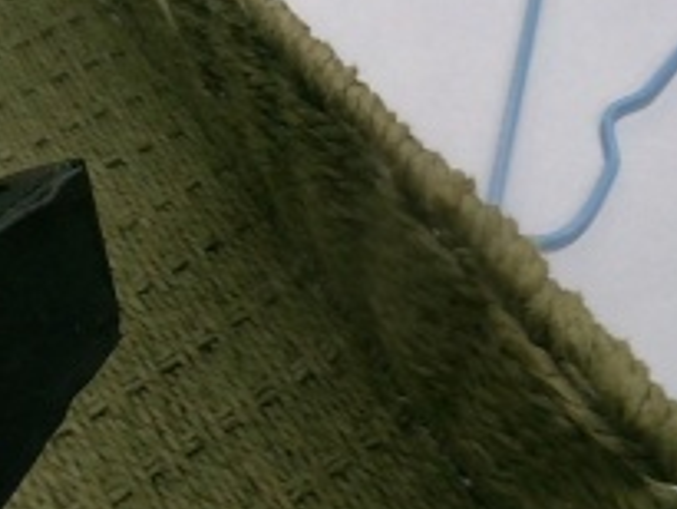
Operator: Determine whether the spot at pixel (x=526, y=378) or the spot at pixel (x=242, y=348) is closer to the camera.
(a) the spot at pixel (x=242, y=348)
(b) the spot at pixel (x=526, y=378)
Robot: (b)
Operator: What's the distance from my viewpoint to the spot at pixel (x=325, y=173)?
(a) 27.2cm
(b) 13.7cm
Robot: (b)
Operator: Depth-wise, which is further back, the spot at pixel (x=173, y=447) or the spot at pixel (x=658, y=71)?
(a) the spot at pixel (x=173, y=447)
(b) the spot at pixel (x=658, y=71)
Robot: (b)
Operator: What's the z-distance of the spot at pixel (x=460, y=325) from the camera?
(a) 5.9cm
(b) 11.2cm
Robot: (b)
